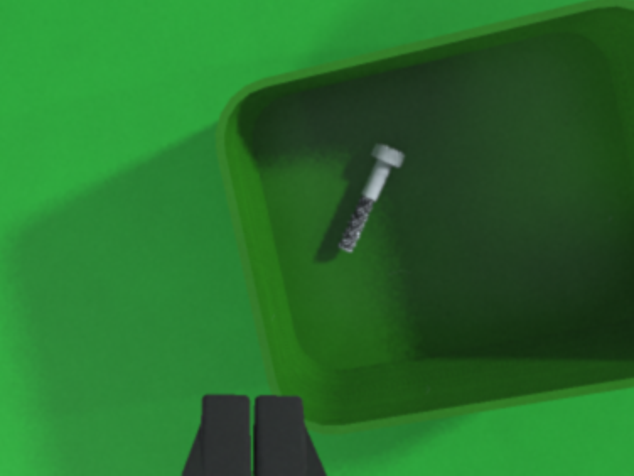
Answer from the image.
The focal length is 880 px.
**Question:** Is the tool tip left of the bolt? (Y/N)
**Answer:** Y.

**Question:** how much further does the gripper need to advance to be level with the bin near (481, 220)
Roughly is fine. Answer in a sentence.
**Answer:** Moving straight along its axis, the tool tip reaches the level of the bin after 172mm.

**Question:** Lateral offset, tool tip to the bin? Roughly is fine. Answer in a sentence.
**Answer:** The lateral offset of the bin from the gripper fingertips is 90mm to the right.

**Question:** please estimate depth for the bolt
Roughly is fine. Answer in a sentence.
**Answer:** The distance from the camera to the bolt is 325mm.

